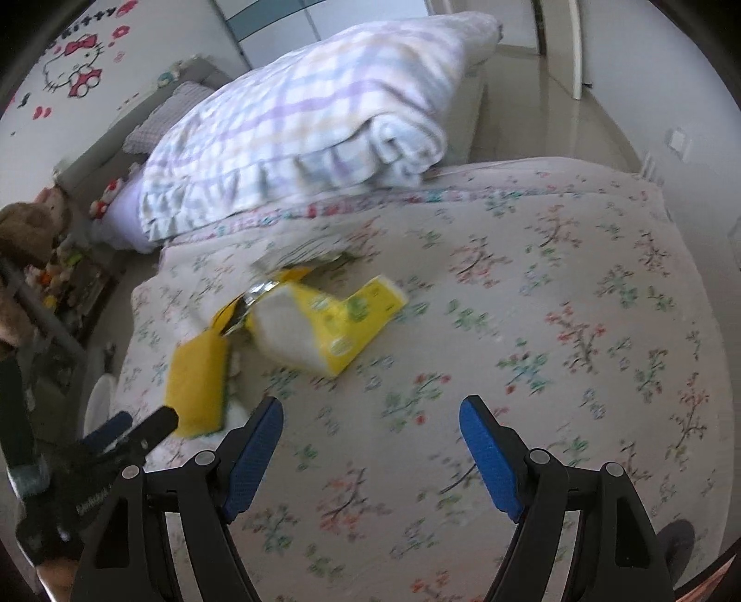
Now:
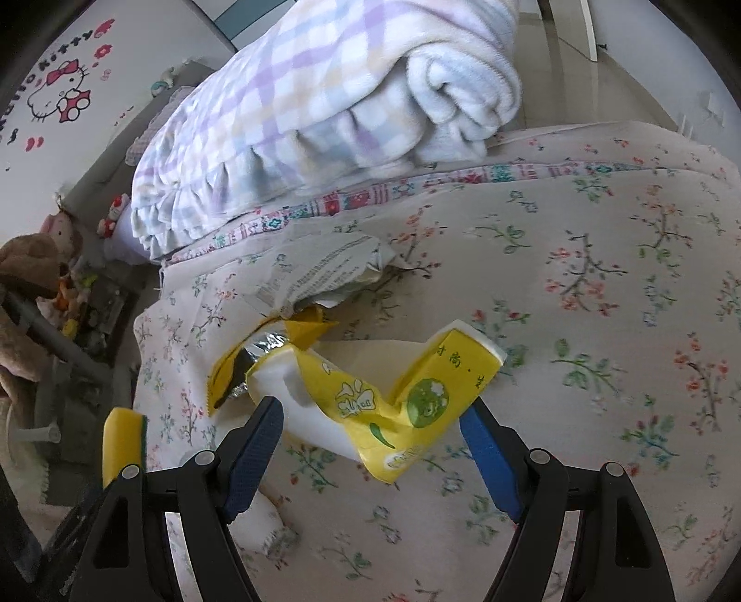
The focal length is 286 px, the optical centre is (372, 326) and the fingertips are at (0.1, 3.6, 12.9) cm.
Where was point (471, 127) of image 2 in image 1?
[409, 165]
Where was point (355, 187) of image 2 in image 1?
[331, 199]
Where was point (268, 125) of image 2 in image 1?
[276, 148]
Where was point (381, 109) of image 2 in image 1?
[352, 149]
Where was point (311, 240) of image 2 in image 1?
[294, 234]
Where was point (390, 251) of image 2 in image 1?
[348, 242]
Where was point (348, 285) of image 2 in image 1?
[315, 260]
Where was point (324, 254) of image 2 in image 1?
[302, 242]
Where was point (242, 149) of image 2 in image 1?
[255, 162]
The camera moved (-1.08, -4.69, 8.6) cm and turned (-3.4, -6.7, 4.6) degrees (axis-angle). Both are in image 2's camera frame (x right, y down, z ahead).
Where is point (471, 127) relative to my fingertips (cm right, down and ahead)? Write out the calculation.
Match in image 1: (409, 165)
Lens distortion: too large to triangulate
Depth by eye ≈ 13.8 cm
Right of the camera ≈ 6.1 cm
Down from the camera ≈ -12.3 cm
From the fingertips = (right, down, depth) − fingertips = (6.1, -12.3, 13.8) − (0.1, 3.6, 12.9) = (6.0, -15.9, 0.9) cm
If I closed now, would that point be between the fingertips? no
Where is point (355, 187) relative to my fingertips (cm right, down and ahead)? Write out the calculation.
Match in image 1: (331, 199)
Lens distortion: small
Corrected for the turn = (331, 199) rotated by (3.4, 6.7, -4.6) degrees = (353, 182)
Parallax in y = 182 − 187 = -5 px, too small to triangulate
Depth by eye ≈ 22.7 cm
Right of the camera ≈ -1.4 cm
Down from the camera ≈ -12.0 cm
From the fingertips = (right, down, depth) − fingertips = (-1.4, -12.0, 22.7) − (0.1, 3.6, 12.9) = (-1.5, -15.6, 9.8) cm
If I closed now, would that point be between the fingertips? no
